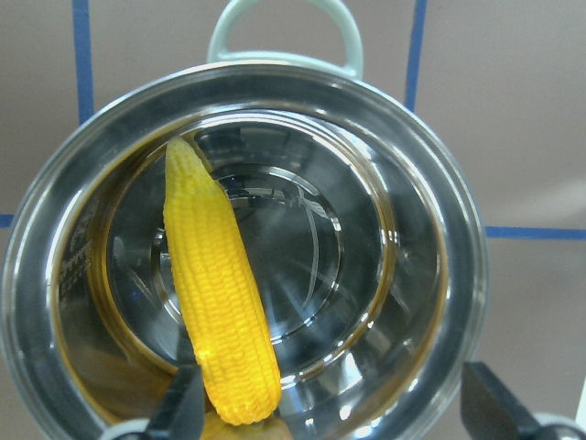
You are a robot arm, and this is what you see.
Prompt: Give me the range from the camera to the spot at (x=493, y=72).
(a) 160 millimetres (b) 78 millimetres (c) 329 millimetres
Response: c

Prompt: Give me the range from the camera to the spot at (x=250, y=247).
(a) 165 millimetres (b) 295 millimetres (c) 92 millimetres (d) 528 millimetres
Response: b

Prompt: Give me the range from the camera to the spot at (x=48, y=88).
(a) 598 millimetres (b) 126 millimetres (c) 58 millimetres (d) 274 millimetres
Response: d

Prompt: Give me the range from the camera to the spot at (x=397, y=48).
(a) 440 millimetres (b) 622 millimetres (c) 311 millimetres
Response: c

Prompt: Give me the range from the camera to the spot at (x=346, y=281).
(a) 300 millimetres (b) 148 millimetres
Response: a

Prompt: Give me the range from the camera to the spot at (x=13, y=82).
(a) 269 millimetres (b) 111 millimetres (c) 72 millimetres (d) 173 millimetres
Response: a

